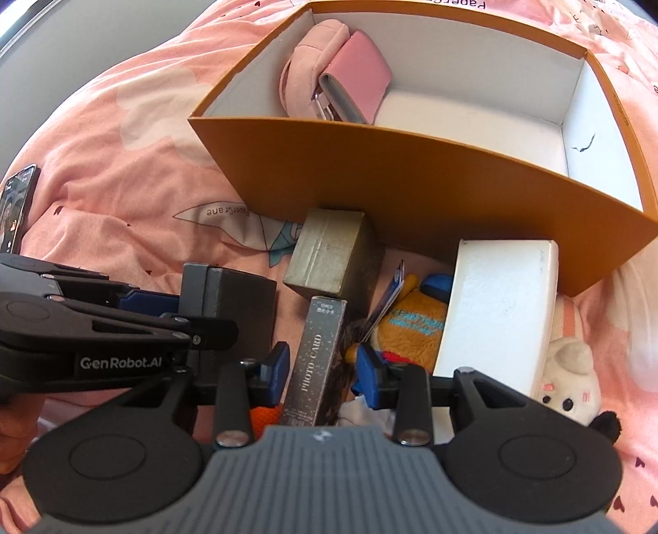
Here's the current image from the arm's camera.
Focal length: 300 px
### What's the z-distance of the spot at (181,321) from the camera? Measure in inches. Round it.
~5 in

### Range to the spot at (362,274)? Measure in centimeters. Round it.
~20 cm

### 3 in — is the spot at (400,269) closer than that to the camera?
no

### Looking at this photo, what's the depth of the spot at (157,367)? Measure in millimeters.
~101 mm

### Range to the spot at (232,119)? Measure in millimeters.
~155 mm

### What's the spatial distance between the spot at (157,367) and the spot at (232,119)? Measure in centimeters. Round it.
~14 cm

